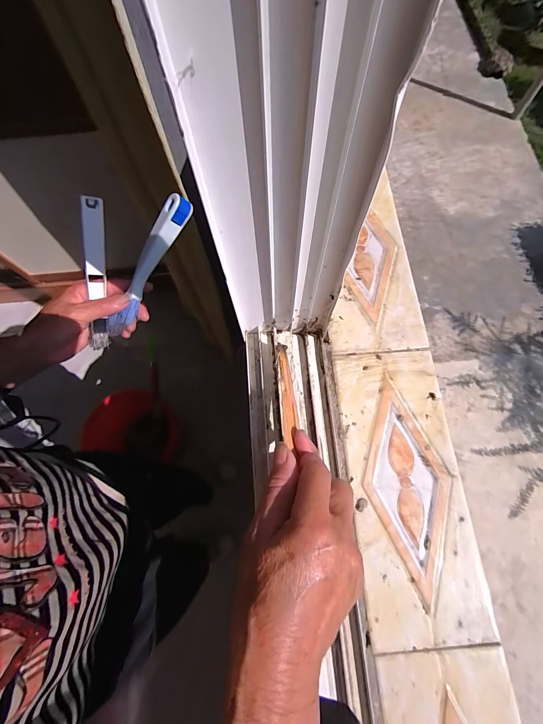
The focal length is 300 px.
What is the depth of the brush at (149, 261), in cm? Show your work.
Edge pixels: (183, 198), (109, 337)
Real size across the line of sight ≈ 17.4 cm
Size in pixels = sqrt((183 - 109)^2 + (337 - 198)^2) = 157 px
Distance from the camera = focal length * real size / size in pixels = 300 * 17.4 / 157 = 33.2 cm
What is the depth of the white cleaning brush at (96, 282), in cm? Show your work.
Edge pixels: (91, 196), (98, 350)
Real size across the line of sight ≈ 16.6 cm
Size in pixels = sqrt((98 - 91)^2 + (350 - 196)^2) = 154 px
Distance from the camera = focal length * real size / size in pixels = 300 * 16.6 / 154 = 32.3 cm
